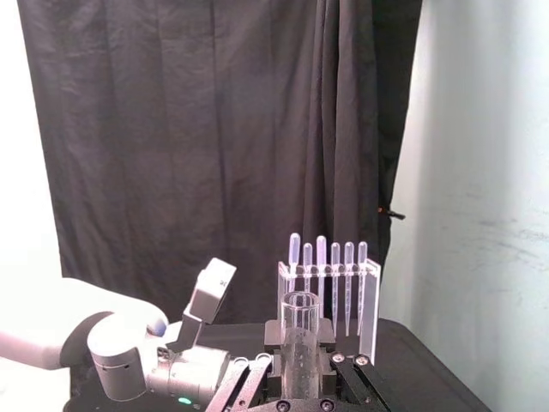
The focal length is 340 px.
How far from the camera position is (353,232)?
2.849 ft

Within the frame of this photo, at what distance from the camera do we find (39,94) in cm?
111.7

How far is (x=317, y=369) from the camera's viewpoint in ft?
0.473

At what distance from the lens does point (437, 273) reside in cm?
110.0

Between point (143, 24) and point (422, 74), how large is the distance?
38.12 inches

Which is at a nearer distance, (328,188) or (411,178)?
(328,188)

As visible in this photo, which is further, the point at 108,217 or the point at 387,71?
the point at 108,217

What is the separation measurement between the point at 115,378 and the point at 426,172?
1109mm

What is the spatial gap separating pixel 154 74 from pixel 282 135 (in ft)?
1.560

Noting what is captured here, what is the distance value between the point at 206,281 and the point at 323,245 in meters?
0.302

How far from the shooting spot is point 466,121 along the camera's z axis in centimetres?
95.7

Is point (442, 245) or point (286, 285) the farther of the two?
point (442, 245)

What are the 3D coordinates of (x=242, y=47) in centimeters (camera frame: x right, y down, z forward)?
(-11.9, -54.8, 112.4)

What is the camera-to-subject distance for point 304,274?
52.9 centimetres

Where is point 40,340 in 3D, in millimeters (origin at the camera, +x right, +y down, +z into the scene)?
(-256, 140, 362)

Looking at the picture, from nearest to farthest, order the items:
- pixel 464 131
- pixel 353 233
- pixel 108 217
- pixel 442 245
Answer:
pixel 353 233 < pixel 464 131 < pixel 442 245 < pixel 108 217

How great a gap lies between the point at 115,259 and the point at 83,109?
1.736 ft

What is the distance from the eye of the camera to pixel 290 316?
0.147 meters

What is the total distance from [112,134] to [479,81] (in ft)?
3.737

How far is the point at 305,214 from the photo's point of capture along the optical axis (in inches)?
40.79

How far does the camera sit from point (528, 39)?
2.441 ft

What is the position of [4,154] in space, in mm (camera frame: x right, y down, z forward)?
(-918, -193, 1125)

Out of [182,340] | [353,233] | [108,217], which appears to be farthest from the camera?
[108,217]
